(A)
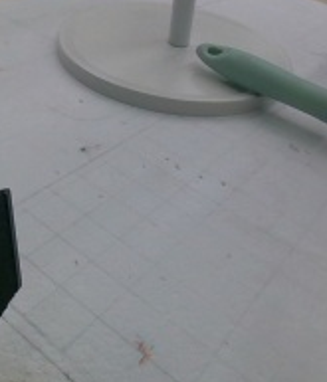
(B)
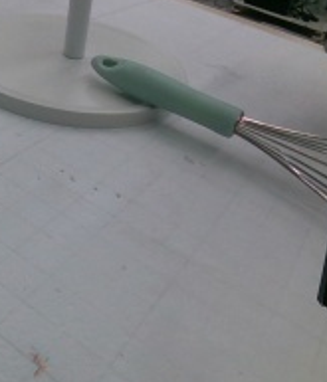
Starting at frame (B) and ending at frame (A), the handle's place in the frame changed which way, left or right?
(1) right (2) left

(1)

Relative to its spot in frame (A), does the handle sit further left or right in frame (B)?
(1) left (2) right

(1)

